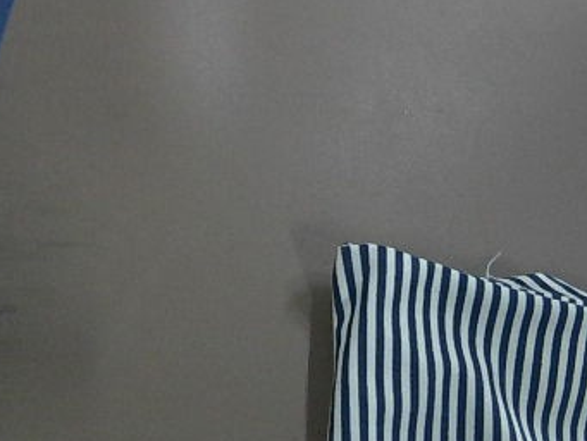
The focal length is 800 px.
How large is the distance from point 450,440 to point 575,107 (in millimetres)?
173

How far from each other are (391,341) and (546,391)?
66mm

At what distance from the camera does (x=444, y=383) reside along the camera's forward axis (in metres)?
0.299

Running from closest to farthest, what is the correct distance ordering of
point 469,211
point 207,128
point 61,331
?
point 61,331, point 207,128, point 469,211

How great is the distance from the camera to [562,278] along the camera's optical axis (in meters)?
0.338

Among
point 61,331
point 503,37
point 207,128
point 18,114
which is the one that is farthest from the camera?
point 503,37

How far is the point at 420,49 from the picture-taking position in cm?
36.1

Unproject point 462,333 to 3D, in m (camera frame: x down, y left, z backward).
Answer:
(0.043, -0.064, -0.309)

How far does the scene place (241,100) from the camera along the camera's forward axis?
32.2 cm

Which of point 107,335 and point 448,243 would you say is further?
point 448,243

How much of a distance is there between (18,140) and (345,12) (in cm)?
15.4

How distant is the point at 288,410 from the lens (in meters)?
0.281

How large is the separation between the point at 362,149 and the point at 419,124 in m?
0.031

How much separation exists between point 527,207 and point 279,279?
0.390ft

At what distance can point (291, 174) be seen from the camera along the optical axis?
31.7 cm

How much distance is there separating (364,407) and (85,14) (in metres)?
0.186

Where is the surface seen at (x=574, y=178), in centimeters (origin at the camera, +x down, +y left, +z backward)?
(-1.9, -12.5, -35.9)

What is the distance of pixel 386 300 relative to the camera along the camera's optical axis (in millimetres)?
303

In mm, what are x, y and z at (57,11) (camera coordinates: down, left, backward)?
(-83, 93, -312)

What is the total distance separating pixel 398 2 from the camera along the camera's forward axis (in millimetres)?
367

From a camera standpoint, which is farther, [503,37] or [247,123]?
[503,37]

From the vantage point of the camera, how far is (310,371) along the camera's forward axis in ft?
0.949

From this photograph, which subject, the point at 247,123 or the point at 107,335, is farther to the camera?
the point at 247,123
